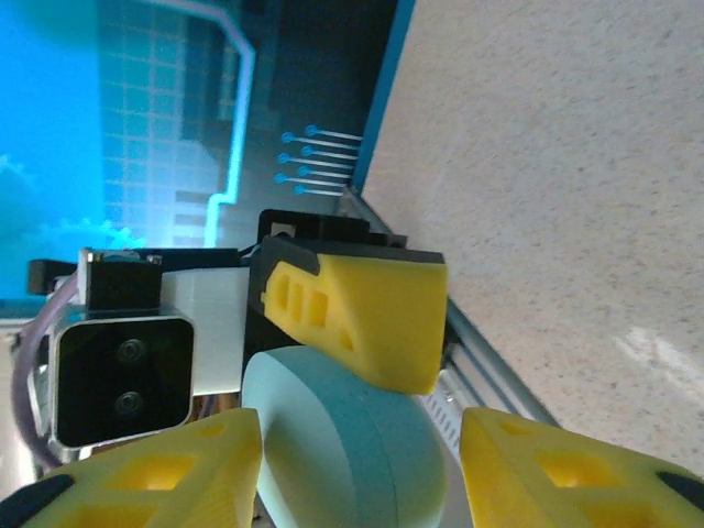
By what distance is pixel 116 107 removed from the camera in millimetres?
624

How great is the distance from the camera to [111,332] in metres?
0.14

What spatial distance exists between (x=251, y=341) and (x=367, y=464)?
3.86 inches

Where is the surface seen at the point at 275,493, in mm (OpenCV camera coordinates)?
(-17, 50, 95)

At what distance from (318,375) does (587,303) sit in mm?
327

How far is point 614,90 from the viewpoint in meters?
0.34

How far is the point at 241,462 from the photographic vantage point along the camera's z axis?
3.16 inches

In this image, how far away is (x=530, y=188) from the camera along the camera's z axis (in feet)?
1.34

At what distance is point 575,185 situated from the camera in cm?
36.4

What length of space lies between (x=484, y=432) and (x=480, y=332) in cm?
40.7

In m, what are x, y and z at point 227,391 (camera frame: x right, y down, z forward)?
(-0.052, 0.050, 0.175)

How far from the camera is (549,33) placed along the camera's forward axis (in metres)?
0.39

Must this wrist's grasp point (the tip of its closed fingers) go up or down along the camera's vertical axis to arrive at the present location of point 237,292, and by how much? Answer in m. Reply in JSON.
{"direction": "up", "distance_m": 0.025}

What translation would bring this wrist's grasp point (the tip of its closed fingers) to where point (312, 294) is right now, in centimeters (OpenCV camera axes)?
(-1.2, -2.8, 1.7)

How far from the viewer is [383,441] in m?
0.08

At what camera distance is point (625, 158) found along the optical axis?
0.33 m

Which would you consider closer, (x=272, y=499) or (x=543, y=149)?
(x=272, y=499)

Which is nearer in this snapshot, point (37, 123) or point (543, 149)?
point (543, 149)

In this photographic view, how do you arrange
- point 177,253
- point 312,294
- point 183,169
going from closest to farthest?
point 312,294, point 177,253, point 183,169

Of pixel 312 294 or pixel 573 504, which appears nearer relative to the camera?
pixel 573 504

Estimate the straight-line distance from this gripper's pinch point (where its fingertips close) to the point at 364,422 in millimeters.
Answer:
12

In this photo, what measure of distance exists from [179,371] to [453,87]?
19.20 inches

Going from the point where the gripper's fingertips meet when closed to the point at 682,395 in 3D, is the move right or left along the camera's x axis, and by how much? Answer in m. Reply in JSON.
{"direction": "right", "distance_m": 0.219}

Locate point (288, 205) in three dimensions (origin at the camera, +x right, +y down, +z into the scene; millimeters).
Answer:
(-121, -118, 802)

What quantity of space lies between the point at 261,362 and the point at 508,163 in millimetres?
398

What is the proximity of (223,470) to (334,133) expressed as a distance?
0.74 m

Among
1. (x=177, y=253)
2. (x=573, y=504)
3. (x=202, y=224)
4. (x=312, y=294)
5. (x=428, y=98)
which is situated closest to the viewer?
(x=573, y=504)
